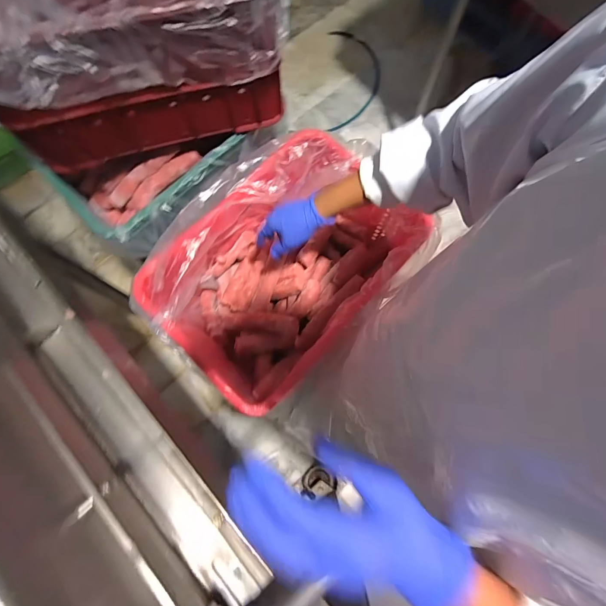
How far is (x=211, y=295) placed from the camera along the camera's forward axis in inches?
32.49

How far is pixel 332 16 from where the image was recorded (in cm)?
168.7

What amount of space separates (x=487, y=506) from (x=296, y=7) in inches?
89.67

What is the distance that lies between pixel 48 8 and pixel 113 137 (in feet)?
1.01

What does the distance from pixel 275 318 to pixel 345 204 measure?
0.996 feet

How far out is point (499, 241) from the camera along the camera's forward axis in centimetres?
22.5

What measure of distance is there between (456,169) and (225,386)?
18.54 inches

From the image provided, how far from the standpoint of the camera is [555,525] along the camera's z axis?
0.18m

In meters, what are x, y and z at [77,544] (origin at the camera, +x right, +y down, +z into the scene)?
(-0.208, 0.221, 0.303)

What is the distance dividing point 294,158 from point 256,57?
18.0 cm

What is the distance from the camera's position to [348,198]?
450mm

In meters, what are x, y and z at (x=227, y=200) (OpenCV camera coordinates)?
(-0.149, -0.205, 0.631)

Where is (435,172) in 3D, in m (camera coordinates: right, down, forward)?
(0.155, -0.155, 0.375)

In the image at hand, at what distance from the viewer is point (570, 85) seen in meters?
0.19

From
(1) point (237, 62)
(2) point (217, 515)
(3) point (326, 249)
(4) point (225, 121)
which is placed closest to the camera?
(2) point (217, 515)

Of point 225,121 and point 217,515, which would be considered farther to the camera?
point 225,121

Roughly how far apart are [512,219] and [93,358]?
48.7 centimetres

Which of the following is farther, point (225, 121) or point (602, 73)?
point (225, 121)

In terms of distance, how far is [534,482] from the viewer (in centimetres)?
18.3

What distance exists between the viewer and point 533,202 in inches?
7.76

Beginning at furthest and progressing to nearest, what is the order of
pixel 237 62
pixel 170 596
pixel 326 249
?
pixel 326 249 → pixel 237 62 → pixel 170 596

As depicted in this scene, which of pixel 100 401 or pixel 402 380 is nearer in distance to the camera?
pixel 402 380

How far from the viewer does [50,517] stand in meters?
0.31
